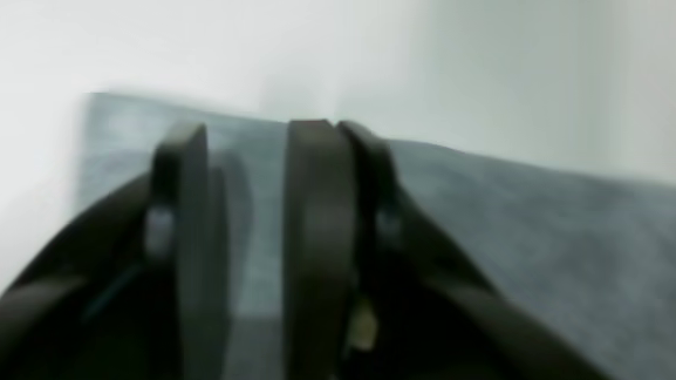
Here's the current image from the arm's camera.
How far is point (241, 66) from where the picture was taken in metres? 0.164
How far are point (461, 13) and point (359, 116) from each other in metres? 0.042
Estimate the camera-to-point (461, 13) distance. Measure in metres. 0.180
